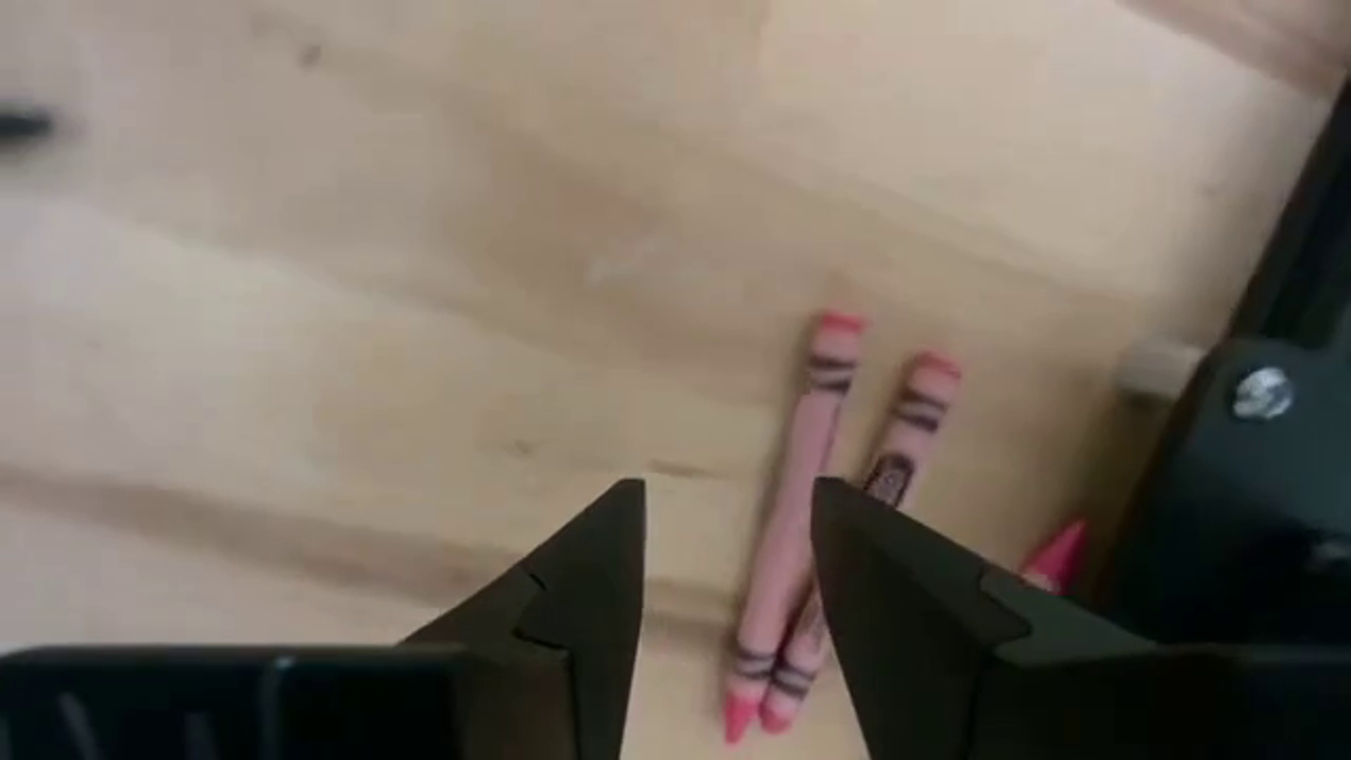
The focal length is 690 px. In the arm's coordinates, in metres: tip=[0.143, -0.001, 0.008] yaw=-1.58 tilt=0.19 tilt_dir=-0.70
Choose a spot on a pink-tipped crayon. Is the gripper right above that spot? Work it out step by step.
Pink-tipped crayon: at (782, 579)
Going straight down, the gripper lands at: (713, 458)
Error right in the image ≈ 0.014 m
Error up in the image ≈ -0.025 m
Image right, in the arm's axes = (cos(yaw), sin(yaw)) = (cos(-1.58), sin(-1.58)) = (-0.009, -1.000)
Image up, in the arm's axes = (-sin(yaw), cos(yaw)) = (1.000, -0.009)
Move = error right · image right + error up · image up = 0.014 · (-0.009, -1.000) + (-0.025) · (1.000, -0.009) = (-0.025, -0.014) m
Target = tip + move = (0.143, -0.001) + (-0.025, -0.014) = (0.118, -0.015) m
Distance to move = √((-0.025)² + (-0.014)²) = 0.029 m
Lined up (within 0.02 m)? 0.029 ≥ 0.02, so no
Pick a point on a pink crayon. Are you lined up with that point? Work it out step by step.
Pink crayon: at (1058, 552)
Going straight down, the gripper lands at: (713, 458)
Error right in the image ≈ 0.076 m
Error up in the image ≈ -0.024 m
Image right, in the arm's axes = (cos(yaw), sin(yaw)) = (cos(-1.58), sin(-1.58)) = (-0.009, -1.000)
Image up, in the arm's axes = (-sin(yaw), cos(yaw)) = (1.000, -0.009)
Move = error right · image right + error up · image up = 0.076 · (-0.009, -1.000) + (-0.024) · (1.000, -0.009) = (-0.025, -0.076) m
Target = tip + move = (0.143, -0.001) + (-0.025, -0.076) = (0.118, -0.077) m
Distance to move = √((-0.025)² + (-0.076)²) = 0.080 m
Lined up (within 0.02 m)? 0.080 ≥ 0.02, so no
